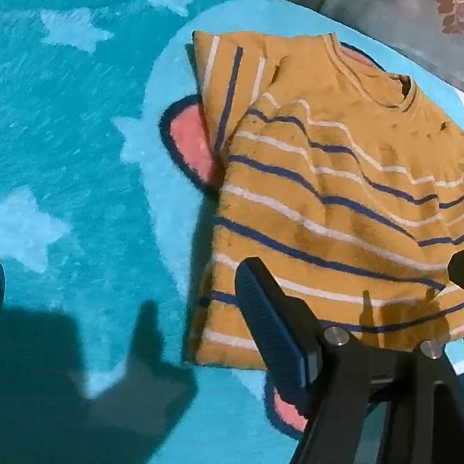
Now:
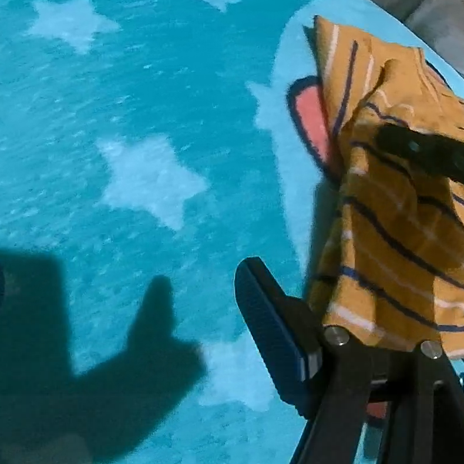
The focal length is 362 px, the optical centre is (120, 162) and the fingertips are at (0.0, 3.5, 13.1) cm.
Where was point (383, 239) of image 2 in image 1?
[277, 251]
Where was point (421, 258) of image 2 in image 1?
[335, 261]
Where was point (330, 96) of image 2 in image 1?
[209, 111]
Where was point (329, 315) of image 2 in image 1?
[202, 341]
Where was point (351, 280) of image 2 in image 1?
[223, 304]
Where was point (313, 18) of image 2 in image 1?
[192, 34]
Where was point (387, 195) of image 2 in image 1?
[270, 206]
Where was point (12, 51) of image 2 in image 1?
out of view
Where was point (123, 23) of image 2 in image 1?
out of view
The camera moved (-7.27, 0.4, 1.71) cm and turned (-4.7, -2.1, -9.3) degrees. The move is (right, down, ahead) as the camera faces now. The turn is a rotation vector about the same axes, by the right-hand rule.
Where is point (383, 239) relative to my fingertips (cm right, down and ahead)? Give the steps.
Same point in image 1: (277, 251)
Lens distortion: too large to triangulate
Depth by eye ≈ 17.4 cm
Right of the camera ≈ 16.1 cm
Down from the camera ≈ 4.7 cm
From the fingertips = (right, down, depth) − fingertips = (16.1, 4.7, 17.4) − (0.0, 3.5, 13.1) = (16.1, 1.2, 4.3) cm
Is that point where the fingertips would close? no
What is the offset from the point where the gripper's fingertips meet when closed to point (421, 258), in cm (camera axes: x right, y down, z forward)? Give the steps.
Same point in image 1: (335, 261)
Lens distortion: too large to triangulate
Depth by eye ≈ 17.6 cm
Right of the camera ≈ 20.5 cm
Down from the camera ≈ 6.5 cm
From the fingertips = (right, down, depth) − fingertips = (20.5, 6.5, 17.6) − (0.0, 3.5, 13.1) = (20.5, 3.0, 4.5) cm
Is that point where the fingertips would close? no
